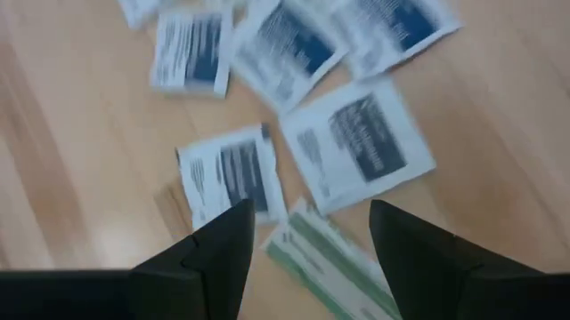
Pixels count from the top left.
How much should the claw move across and up or down to aim at the narrow pale green-white strip packet? -> right: 1.1 centimetres, then down: 4.2 centimetres
Along the approach direction, how far is the narrow pale green-white strip packet past the fingertips? -> approximately 1.8 centimetres
